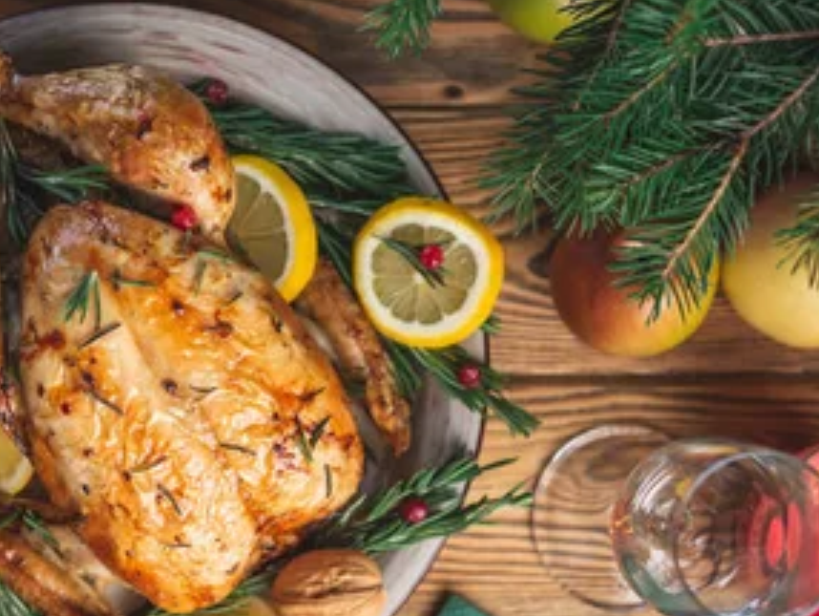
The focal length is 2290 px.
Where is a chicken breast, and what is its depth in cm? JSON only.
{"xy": [176, 405], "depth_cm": 81.2}
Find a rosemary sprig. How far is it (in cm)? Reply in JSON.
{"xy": [388, 522], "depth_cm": 87.0}
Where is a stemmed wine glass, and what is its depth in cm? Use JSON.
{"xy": [691, 528], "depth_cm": 88.0}
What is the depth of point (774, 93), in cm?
71.4
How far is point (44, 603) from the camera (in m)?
0.86
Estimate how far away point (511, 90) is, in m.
0.90
